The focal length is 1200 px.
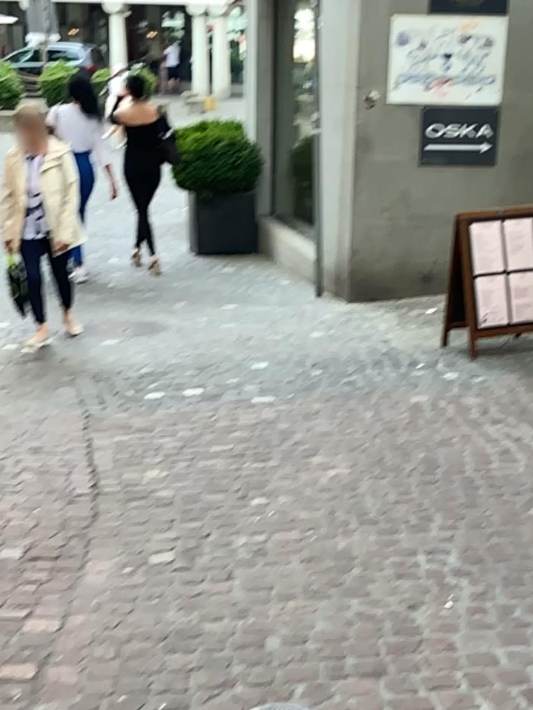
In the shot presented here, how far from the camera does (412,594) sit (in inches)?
146

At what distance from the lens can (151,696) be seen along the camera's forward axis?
123 inches

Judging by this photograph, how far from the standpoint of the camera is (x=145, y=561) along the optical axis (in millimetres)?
4064

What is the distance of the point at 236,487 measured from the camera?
481 centimetres
